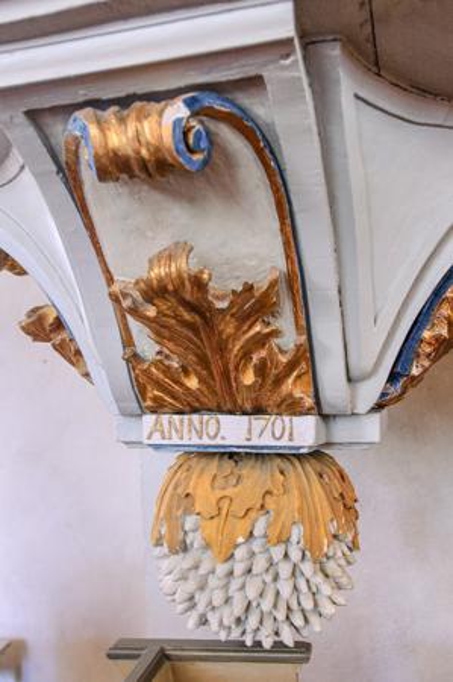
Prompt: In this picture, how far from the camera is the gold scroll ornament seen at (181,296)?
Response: Roughly 158.6 centimetres.

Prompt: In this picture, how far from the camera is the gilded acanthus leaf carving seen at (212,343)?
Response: Roughly 168.2 centimetres.

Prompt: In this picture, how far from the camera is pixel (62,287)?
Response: Roughly 186.7 centimetres.

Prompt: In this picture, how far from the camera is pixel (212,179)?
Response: Roughly 156.0 centimetres.

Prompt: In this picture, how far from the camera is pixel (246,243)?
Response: Roughly 161.4 centimetres.

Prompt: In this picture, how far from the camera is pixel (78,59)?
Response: Roughly 145.7 centimetres.

